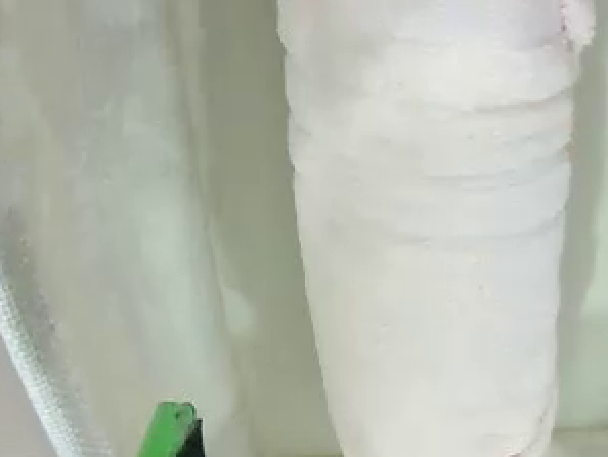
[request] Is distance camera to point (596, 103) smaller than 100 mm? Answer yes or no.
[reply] no
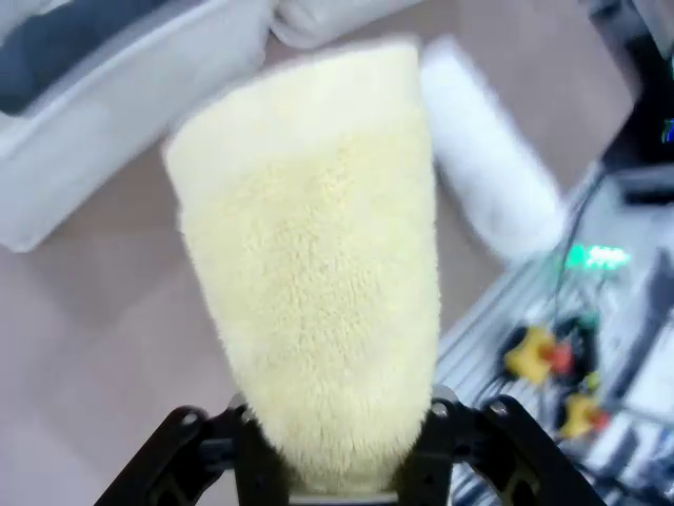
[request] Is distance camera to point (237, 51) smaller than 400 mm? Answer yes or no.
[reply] yes
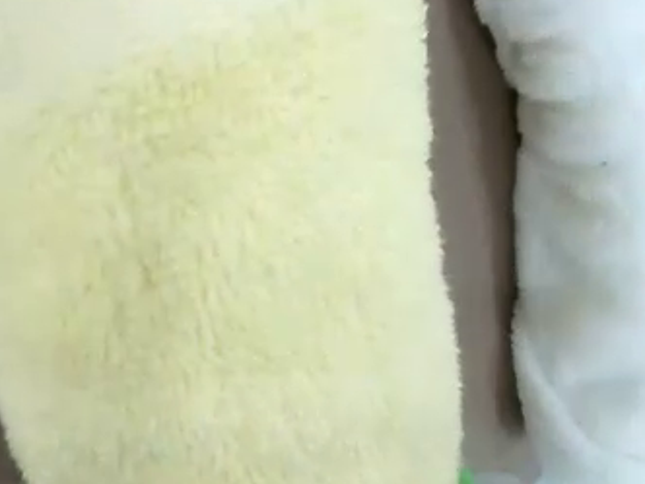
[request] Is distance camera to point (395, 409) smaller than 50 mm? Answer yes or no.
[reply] no
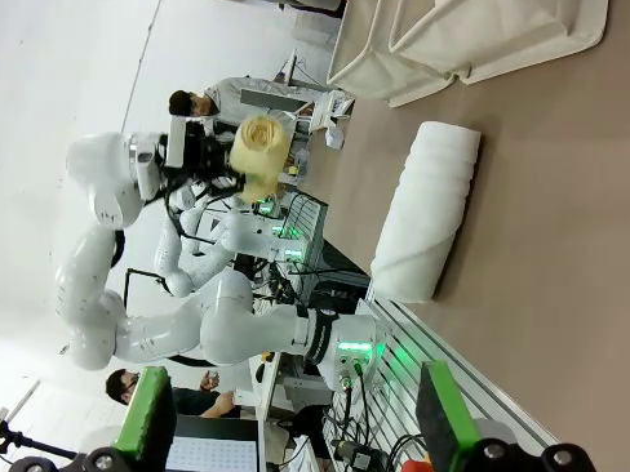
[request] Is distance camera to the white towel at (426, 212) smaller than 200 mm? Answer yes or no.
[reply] no
